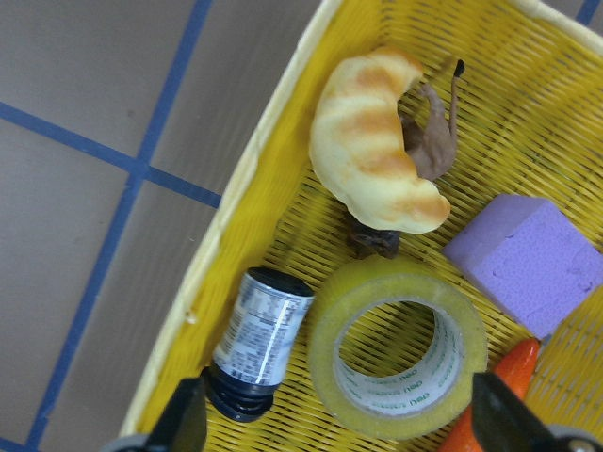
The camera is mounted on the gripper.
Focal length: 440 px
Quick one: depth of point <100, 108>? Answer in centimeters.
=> 29.1 cm
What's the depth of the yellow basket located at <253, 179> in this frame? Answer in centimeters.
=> 24.1 cm
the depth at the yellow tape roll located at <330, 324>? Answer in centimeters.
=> 26.7 cm
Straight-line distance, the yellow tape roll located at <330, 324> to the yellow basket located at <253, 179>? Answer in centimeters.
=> 10.0 cm
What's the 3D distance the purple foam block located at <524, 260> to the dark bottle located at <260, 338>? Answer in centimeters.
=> 16.5 cm
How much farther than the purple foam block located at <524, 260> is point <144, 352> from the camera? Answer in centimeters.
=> 6.4 cm
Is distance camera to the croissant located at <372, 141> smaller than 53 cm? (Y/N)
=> Y
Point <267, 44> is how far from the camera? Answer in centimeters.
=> 28.8 cm
